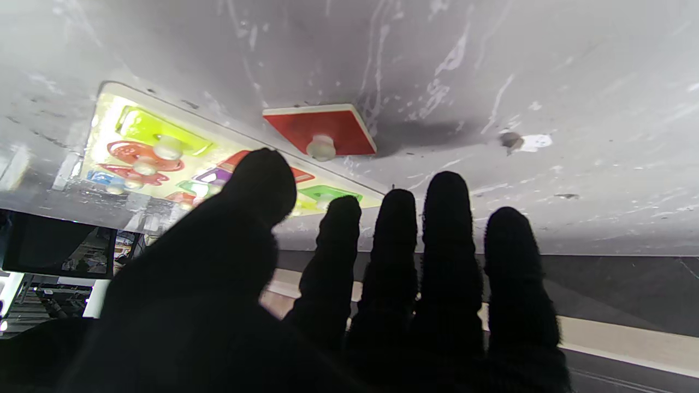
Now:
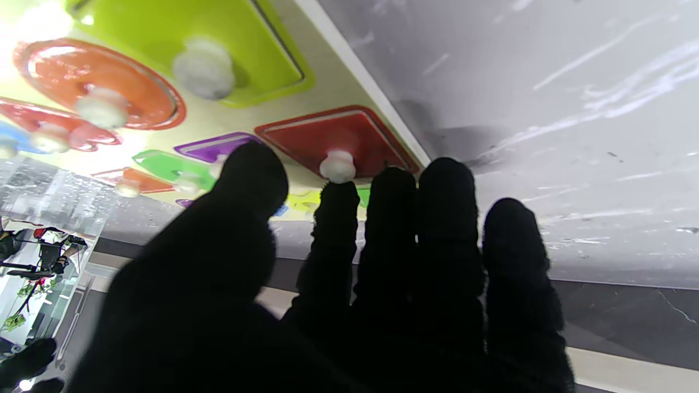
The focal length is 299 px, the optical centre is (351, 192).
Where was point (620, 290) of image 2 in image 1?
[636, 261]
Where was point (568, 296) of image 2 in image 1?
[584, 270]
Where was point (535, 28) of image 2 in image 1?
[282, 113]
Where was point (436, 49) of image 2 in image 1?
[257, 124]
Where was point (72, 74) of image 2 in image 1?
[128, 152]
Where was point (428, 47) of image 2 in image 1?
[253, 124]
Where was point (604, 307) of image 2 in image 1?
[620, 279]
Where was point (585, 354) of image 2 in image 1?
[601, 326]
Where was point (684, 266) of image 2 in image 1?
[649, 231]
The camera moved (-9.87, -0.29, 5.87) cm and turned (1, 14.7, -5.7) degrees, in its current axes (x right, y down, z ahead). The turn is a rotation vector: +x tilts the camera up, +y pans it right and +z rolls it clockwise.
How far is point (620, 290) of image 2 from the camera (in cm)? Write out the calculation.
Match in image 1: (636, 261)
Lens distortion: small
With the camera's turn undone = (636, 261) rotated by (-1, -14.7, 5.7) degrees = (511, 274)
Parallax in x = 511 − 620 = -109 px
Pixels from centre = 511 − 351 = 160 px
Depth = (focal length × move right − pixels from centre × move ahead) ÷ parallax = (299 × (-9.87) − 160 × 5.87) ÷ (-109) = (-2951.13 − 939.2) ÷ (-109) = -3890.33 ÷ (-109) = 35.7 cm
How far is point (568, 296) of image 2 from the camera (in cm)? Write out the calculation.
Match in image 1: (584, 270)
Lens distortion: small
With the camera's turn undone = (584, 270) rotated by (-1, -14.7, 5.7) degrees = (473, 281)
Parallax in x = 473 − 568 = -95 px
Pixels from centre = 473 − 351 = 122 px
Depth = (focal length × move right − pixels from centre × move ahead) ÷ parallax = (299 × (-9.87) − 122 × 5.87) ÷ (-95) = (-2951.13 − 716.14) ÷ (-95) = -3667.27 ÷ (-95) = 38.6 cm
